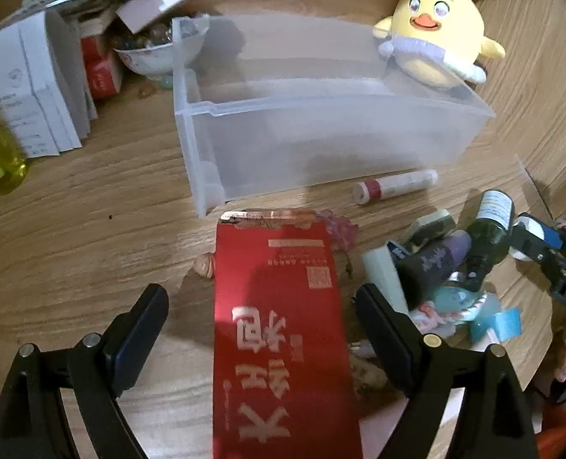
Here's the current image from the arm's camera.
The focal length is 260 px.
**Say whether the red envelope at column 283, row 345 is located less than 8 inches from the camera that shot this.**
Yes.

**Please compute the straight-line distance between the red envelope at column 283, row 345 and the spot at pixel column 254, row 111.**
~3.8 inches.

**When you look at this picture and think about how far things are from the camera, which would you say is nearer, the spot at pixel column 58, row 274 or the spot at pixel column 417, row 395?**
The spot at pixel column 417, row 395.

